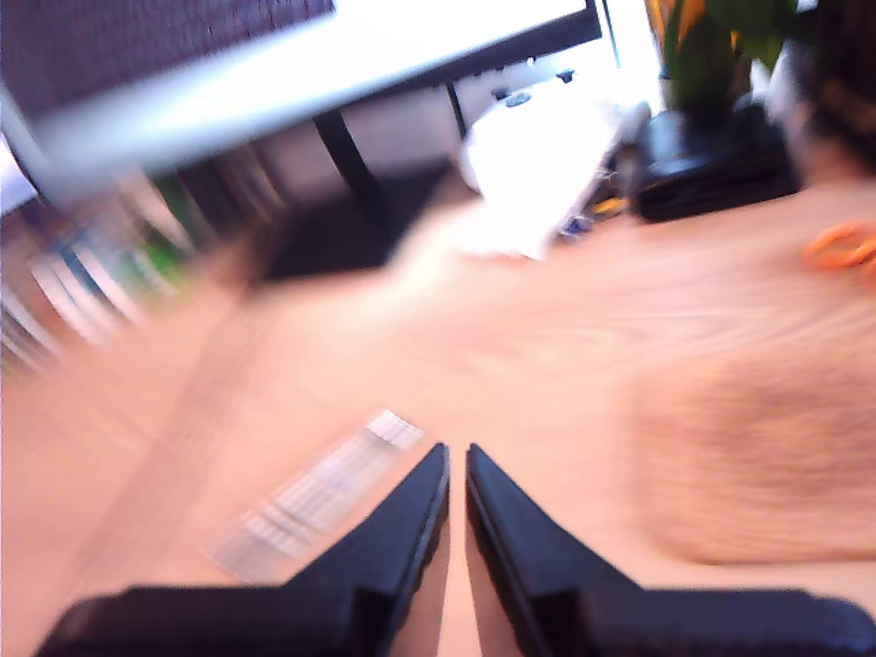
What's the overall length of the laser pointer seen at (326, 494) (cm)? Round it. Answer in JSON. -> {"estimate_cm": 12}
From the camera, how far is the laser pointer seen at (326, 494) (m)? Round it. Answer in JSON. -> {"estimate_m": 0.33}
